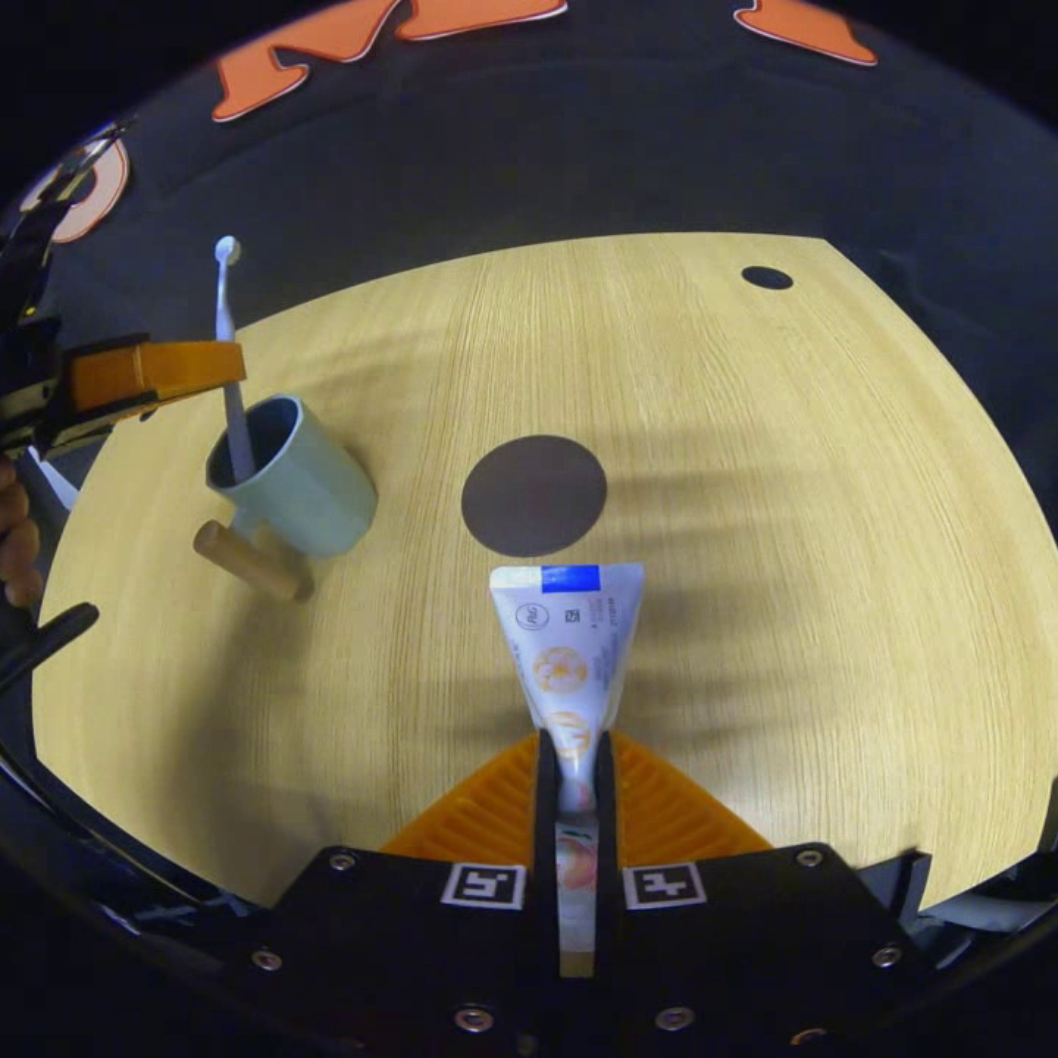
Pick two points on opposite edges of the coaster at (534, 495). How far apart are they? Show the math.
Actual span ≈ 9.2 cm
Opposite edges: (469, 529), (600, 463)
Apparent span = sqrt((600 - 469)^2 + (529 - 463)^2) = 147 px
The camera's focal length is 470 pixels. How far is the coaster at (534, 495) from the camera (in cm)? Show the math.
Distance from the camera = focal length * actual span / apparent span = 470 * 9.2 / 147 = 29.4 cm
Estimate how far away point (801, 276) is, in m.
0.368
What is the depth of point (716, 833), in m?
0.081
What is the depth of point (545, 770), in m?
0.114
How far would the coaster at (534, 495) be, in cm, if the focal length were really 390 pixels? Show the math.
Distance from the camera = focal length * actual span / apparent span = 390 * 9.2 / 147 = 24.4 cm
